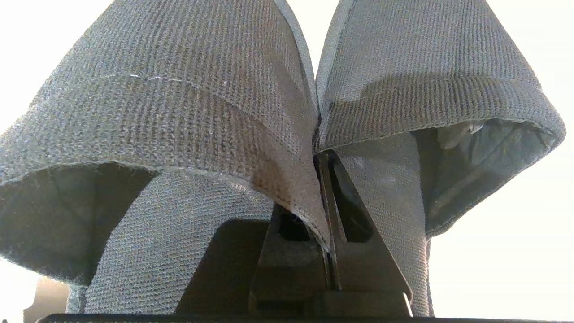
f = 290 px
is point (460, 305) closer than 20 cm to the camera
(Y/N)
N
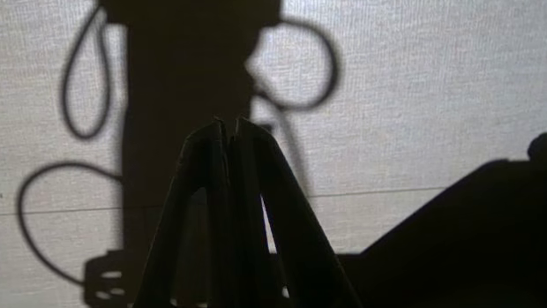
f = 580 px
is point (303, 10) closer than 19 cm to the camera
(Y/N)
N
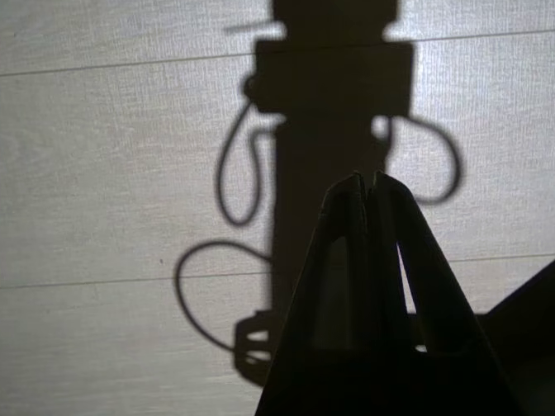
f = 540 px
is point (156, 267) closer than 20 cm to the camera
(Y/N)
N
